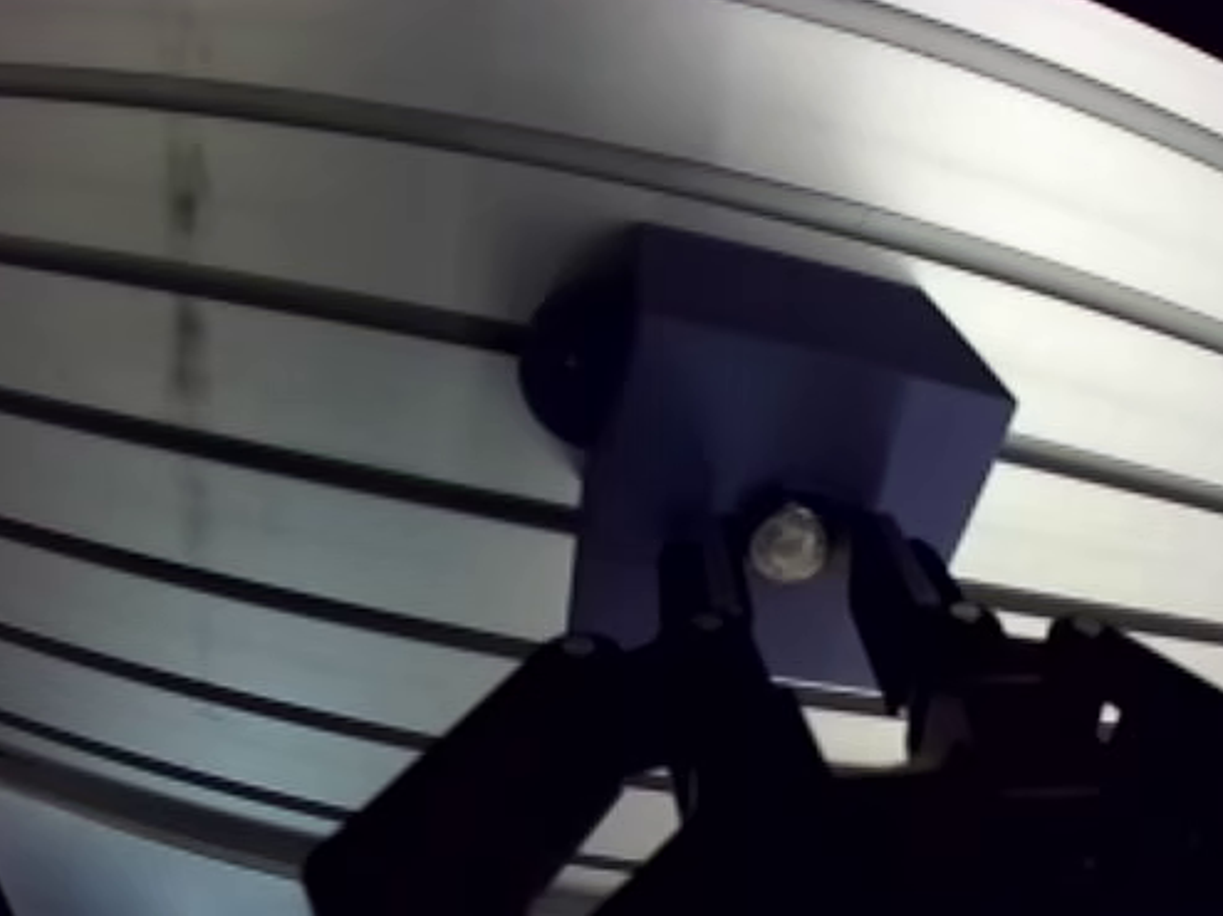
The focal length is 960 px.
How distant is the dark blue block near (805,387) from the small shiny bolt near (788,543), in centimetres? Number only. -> 3.1
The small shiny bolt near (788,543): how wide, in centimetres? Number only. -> 1.5
